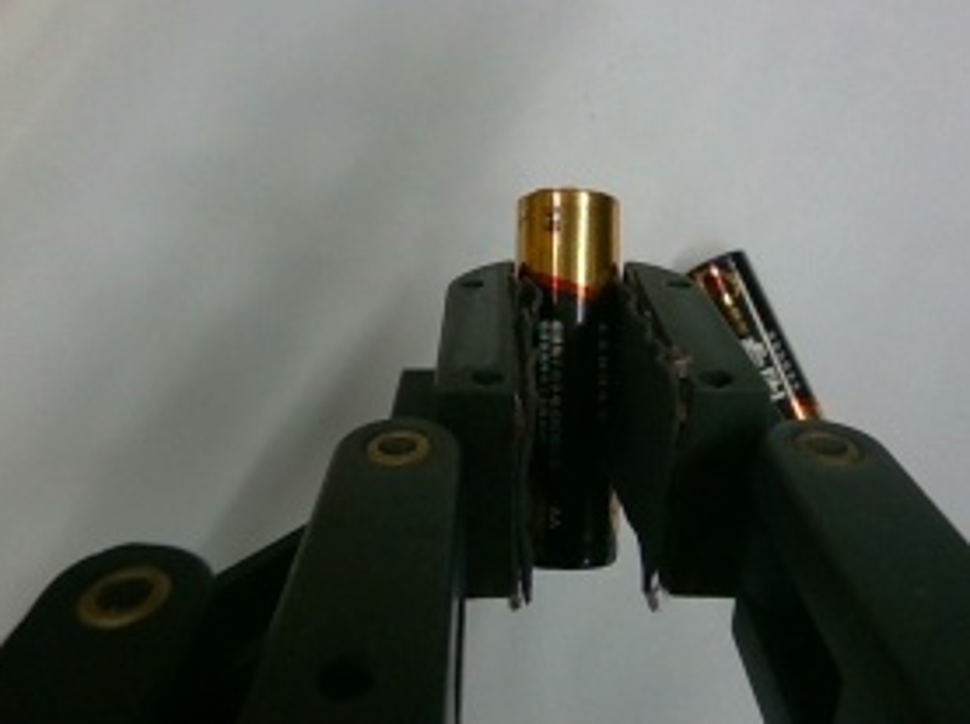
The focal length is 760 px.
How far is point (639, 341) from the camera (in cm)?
8.2
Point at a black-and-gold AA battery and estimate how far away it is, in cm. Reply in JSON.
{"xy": [565, 215], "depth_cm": 8.7}
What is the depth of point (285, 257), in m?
0.170
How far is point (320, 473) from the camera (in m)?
0.160
